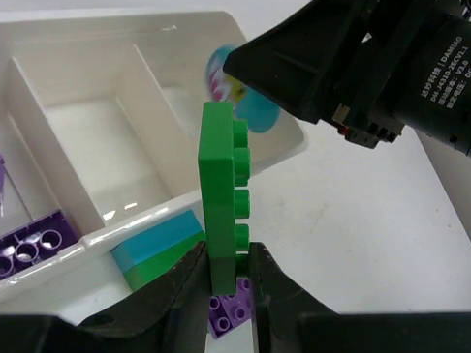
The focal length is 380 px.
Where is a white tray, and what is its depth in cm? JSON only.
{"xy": [87, 99], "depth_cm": 31.6}
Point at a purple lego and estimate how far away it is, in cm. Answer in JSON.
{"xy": [36, 242], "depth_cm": 24.4}
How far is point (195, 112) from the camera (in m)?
0.379
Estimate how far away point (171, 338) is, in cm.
7.0
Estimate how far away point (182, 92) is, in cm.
38.0
